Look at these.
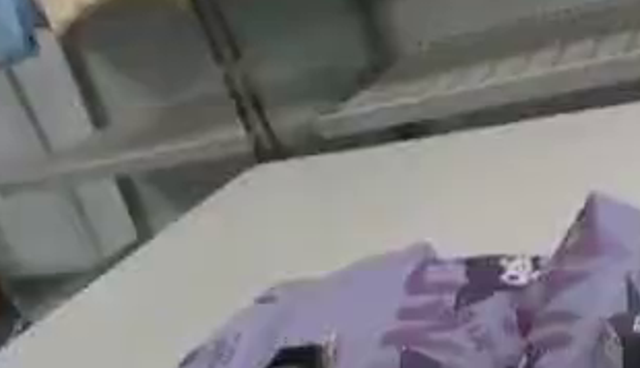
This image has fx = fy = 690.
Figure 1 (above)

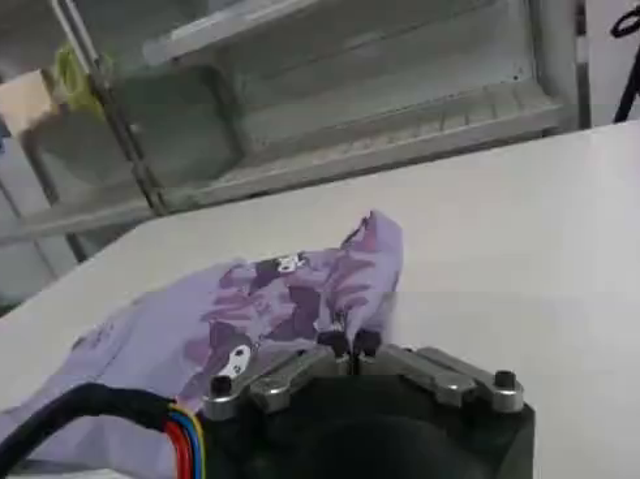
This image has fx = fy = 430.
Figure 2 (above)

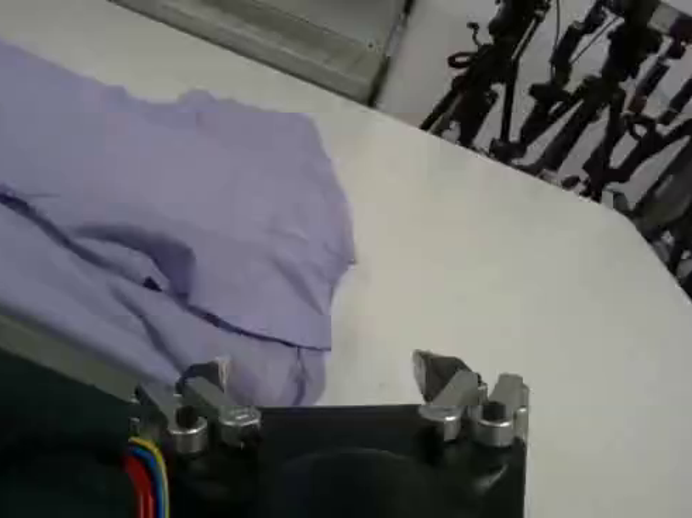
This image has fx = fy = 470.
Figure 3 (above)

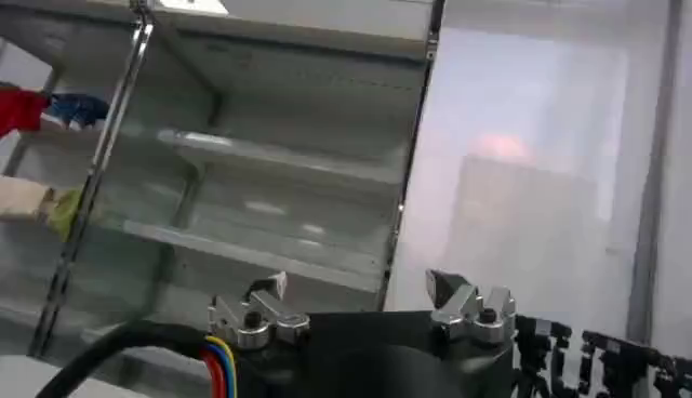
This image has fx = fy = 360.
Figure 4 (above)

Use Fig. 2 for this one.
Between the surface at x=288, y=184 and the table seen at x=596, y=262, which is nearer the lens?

the table seen at x=596, y=262

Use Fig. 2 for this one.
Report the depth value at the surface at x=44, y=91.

120.4 cm

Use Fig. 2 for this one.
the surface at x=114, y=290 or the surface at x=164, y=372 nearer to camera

the surface at x=164, y=372

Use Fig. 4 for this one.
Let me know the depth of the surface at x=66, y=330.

110.5 cm

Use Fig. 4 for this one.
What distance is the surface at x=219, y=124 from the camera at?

168.0 cm

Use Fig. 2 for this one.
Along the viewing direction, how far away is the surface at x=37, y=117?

123.8 cm

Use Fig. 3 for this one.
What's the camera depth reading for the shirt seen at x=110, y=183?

34.7 cm

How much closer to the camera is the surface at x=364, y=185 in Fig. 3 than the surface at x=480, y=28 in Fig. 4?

130.9 cm

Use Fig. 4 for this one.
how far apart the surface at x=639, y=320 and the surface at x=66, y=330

217.3 cm

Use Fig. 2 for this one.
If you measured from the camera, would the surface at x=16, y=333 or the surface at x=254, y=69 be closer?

the surface at x=16, y=333

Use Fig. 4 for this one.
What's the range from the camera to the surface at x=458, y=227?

163.8 cm

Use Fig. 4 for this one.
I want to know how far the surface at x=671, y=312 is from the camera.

152.2 cm

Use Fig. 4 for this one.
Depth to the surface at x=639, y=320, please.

152.4 cm

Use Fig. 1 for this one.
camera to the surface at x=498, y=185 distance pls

51.1 cm

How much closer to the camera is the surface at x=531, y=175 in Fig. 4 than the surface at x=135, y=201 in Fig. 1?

45.3 cm

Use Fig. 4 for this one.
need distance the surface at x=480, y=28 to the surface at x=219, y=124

138.5 cm

